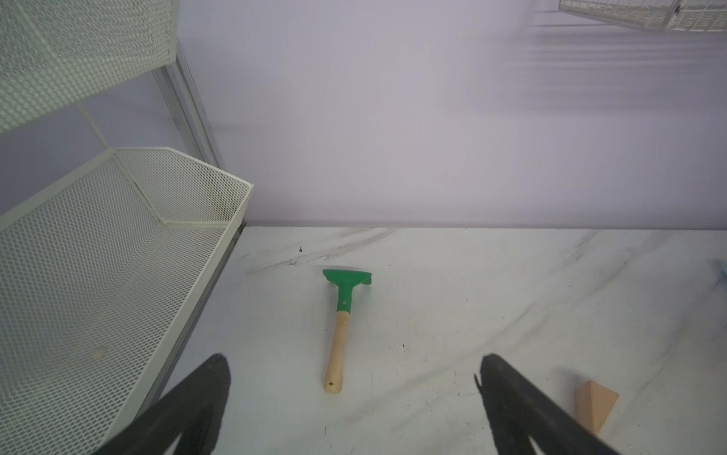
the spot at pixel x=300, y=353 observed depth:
34 cm
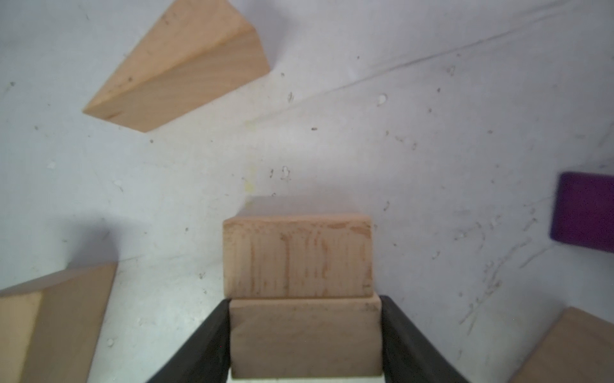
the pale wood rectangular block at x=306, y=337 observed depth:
8 cm
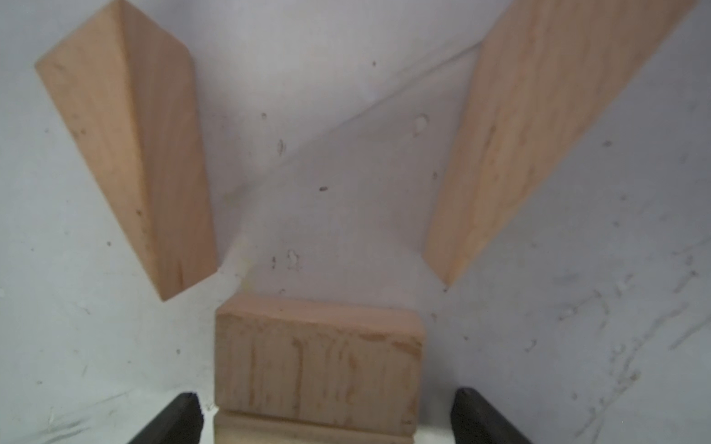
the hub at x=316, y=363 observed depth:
8 cm
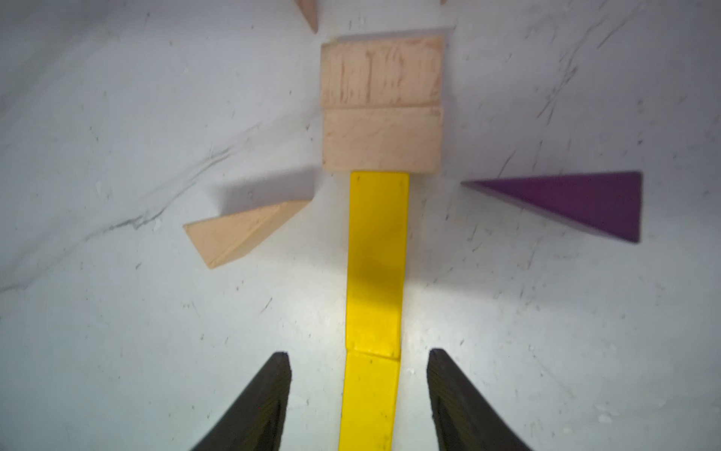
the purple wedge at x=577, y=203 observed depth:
10 cm
